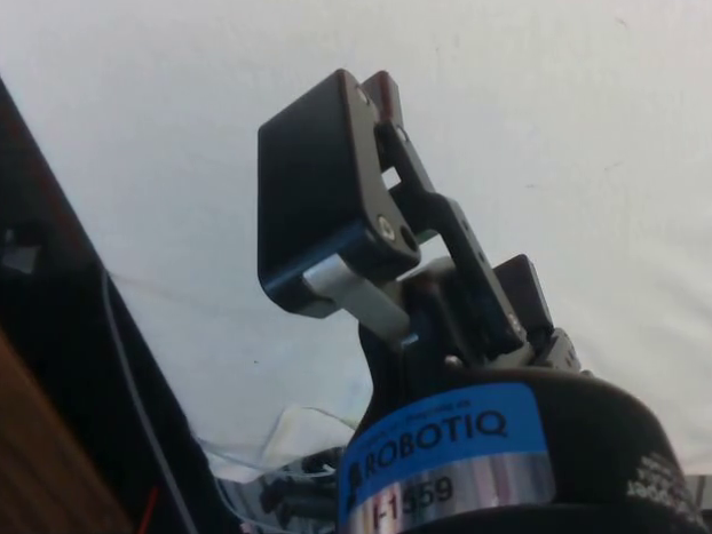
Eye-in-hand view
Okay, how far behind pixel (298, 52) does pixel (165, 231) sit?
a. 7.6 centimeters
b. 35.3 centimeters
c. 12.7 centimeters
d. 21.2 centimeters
c
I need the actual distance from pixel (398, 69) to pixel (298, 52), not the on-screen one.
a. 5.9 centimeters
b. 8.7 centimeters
b
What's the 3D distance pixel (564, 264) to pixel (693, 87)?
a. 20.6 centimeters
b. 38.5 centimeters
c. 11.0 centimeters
a
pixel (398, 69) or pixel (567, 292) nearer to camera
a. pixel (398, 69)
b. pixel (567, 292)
a
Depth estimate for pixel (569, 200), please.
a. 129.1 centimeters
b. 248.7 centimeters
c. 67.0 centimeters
c
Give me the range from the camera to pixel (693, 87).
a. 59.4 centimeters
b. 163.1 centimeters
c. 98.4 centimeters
a
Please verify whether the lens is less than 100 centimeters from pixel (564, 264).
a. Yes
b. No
a
